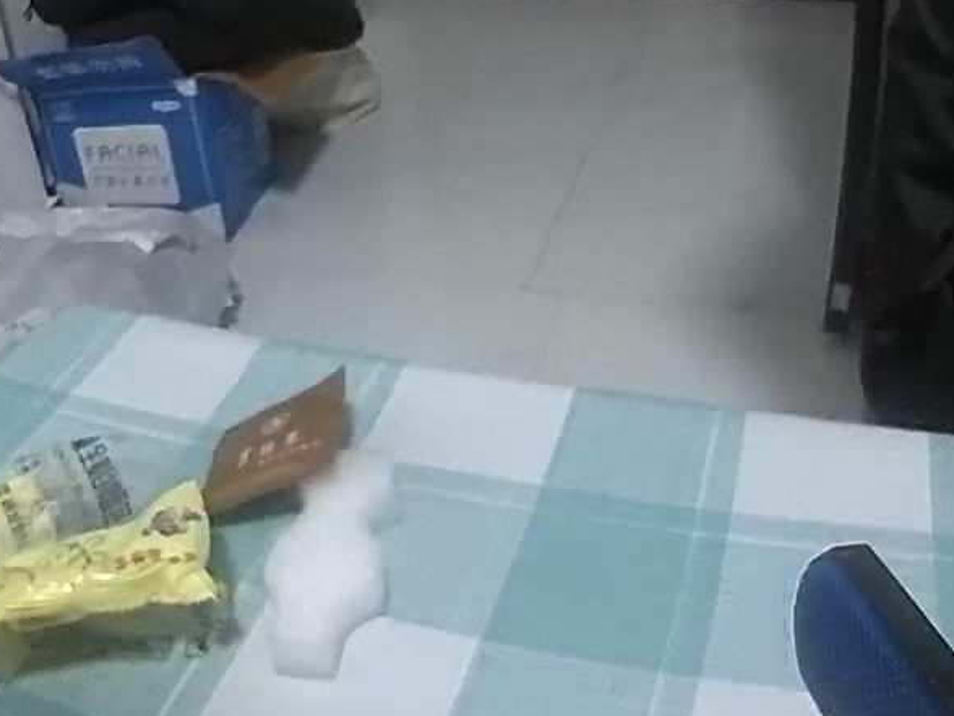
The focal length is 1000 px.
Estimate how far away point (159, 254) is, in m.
1.22
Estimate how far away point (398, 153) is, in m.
1.69
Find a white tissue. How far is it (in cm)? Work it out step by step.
Position in the image: (328, 570)
Edges: (267, 561), (384, 569)
Size in the image = sqrt((384 - 267)^2 + (569 - 561)^2) = 117 px
Actual size ≈ 3.8 cm
Depth = focal length * actual size / size in the image = 1000 * 3.8 / 117 = 32.5 cm
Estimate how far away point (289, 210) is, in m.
1.54
